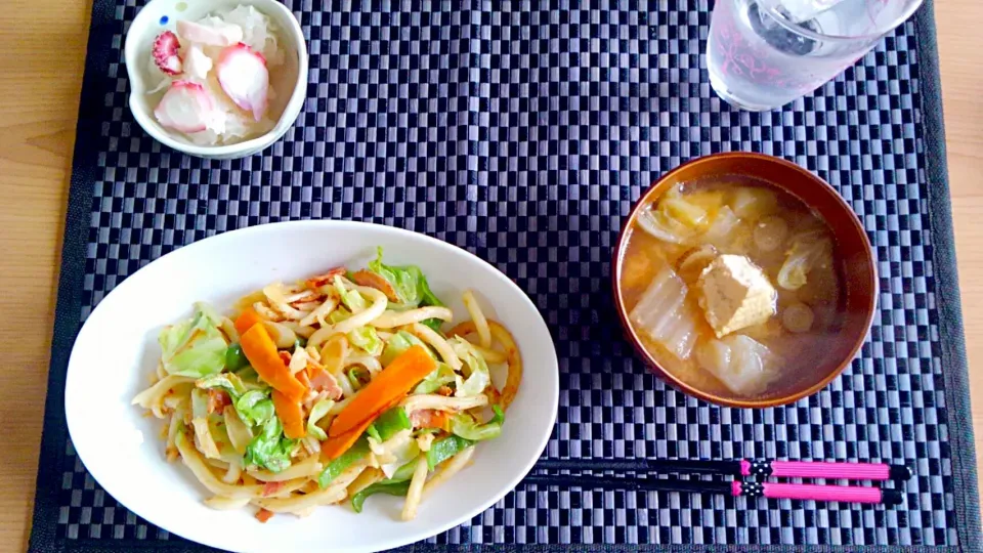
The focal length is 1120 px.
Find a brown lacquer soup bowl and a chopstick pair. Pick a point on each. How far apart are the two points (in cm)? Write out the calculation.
Brown lacquer soup bowl: at (741, 286), depth ≈ 48.2 cm
Chopstick pair: at (736, 483), depth ≈ 52.7 cm
Offset in the image plane ≈ 9.4 cm
Depth offset = 52.7 - 48.2 = 4.5 cm
Total distance = √(offset in the image plane² + depth offset²) = √(9.4² + 4.5²) = 10.4 cm
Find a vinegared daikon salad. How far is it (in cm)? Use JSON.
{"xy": [217, 76], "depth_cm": 51.8}
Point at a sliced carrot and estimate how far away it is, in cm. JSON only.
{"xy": [384, 389], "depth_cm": 49.1}
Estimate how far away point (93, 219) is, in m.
0.553
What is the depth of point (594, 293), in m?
0.545
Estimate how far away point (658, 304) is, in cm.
50.2
